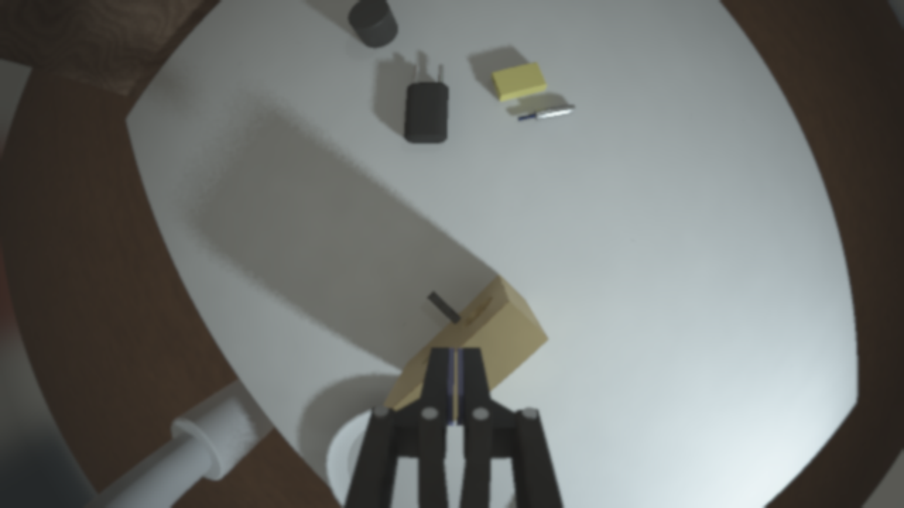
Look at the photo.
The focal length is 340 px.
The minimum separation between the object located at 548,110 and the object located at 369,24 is 12.3 cm.
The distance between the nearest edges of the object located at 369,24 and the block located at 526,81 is 8.8 cm.
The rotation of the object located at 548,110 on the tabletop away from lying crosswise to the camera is 14°.
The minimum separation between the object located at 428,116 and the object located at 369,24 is 3.7 cm.
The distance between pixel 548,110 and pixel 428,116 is 8.8 cm.
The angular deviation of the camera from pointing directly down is 7°.
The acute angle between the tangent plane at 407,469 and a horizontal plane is 0°.
